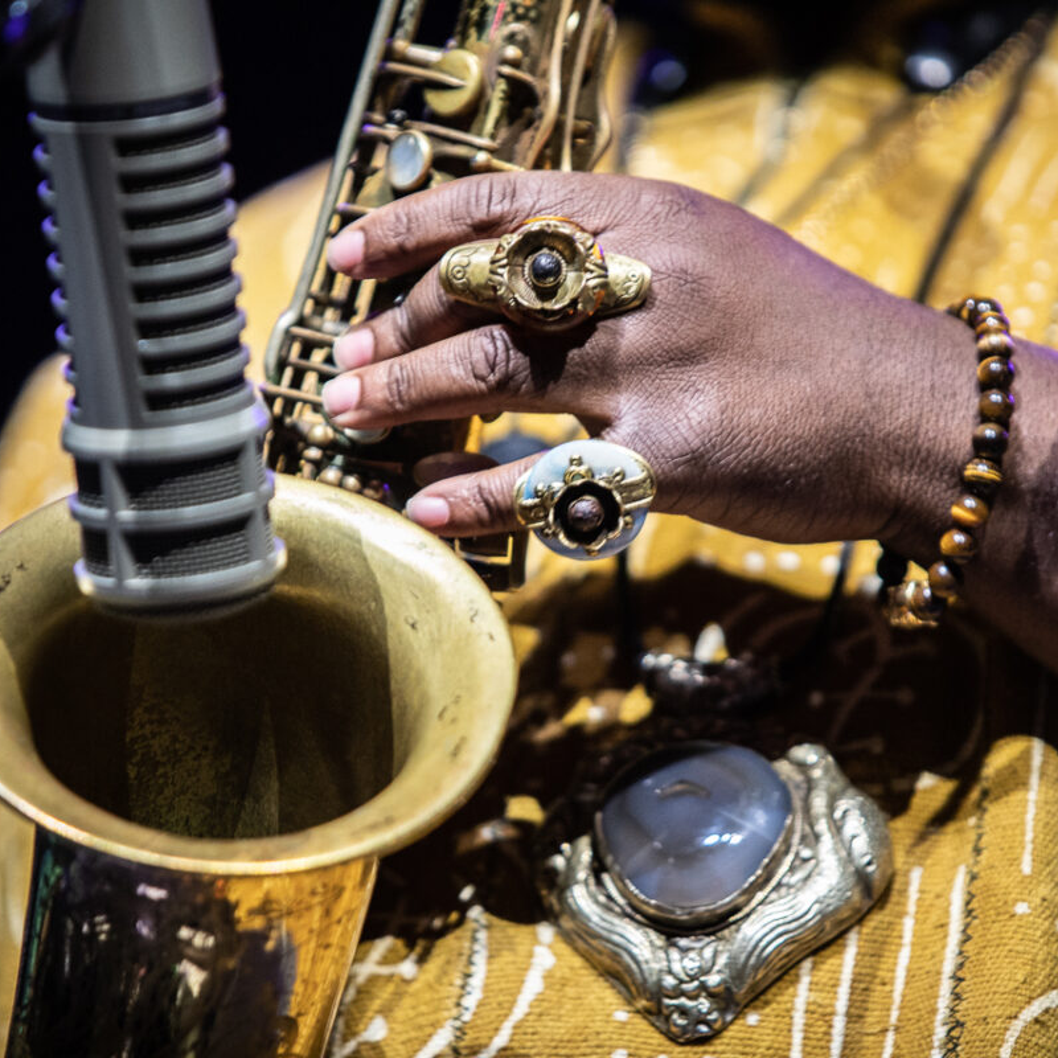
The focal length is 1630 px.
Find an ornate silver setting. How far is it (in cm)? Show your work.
Position in the image: (742, 930)
Opposite edges: (597, 968), (889, 835)
Span in the image = √((889 − 597)² + (968 − 835)²) = 321 px
True span ≈ 7.5 cm
Distance = focal length × true span ÷ span in the image = 1630 × 7.5 ÷ 321 = 38.1 cm
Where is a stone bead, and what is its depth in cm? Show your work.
Position in the image: (693, 825)
Opposite edges: (606, 864), (786, 784)
Span in the image = √((786 − 606)² + (864 − 784)²) = 197 px
True span ≈ 4.6 cm
Distance = focal length × true span ÷ span in the image = 1630 × 4.6 ÷ 197 = 38.1 cm
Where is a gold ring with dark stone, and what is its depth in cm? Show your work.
Position in the image: (544, 275)
Opposite edges: (441, 269), (650, 283)
Span in the image = √((650 − 441)² + (283 − 269)²) = 209 px
True span ≈ 4.6 cm
Distance = focal length × true span ÷ span in the image = 1630 × 4.6 ÷ 209 = 35.9 cm
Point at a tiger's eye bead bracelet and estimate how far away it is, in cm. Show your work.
Position in the image: (971, 476)
Opposite edges: (921, 626), (1000, 304)
Span in the image = √((1000 − 921)² + (626 − 304)²) = 332 px
True span ≈ 7.8 cm
Distance = focal length × true span ÷ span in the image = 1630 × 7.8 ÷ 332 = 38.3 cm
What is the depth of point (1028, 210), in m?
0.518
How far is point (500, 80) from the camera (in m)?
0.416
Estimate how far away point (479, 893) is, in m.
0.404
